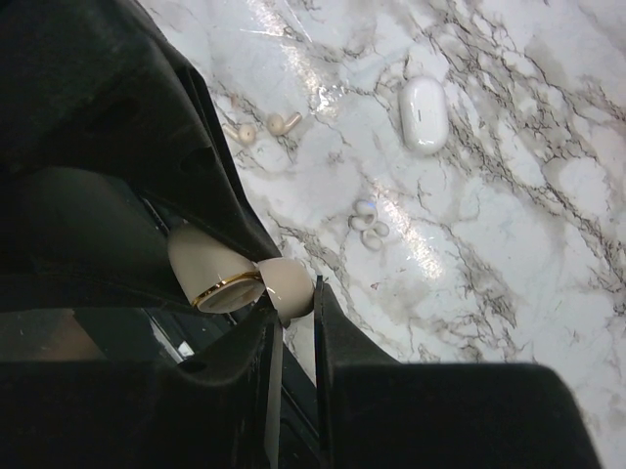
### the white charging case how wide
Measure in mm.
39 millimeters

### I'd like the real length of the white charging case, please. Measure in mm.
65 millimeters

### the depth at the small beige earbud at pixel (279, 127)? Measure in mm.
345 millimeters

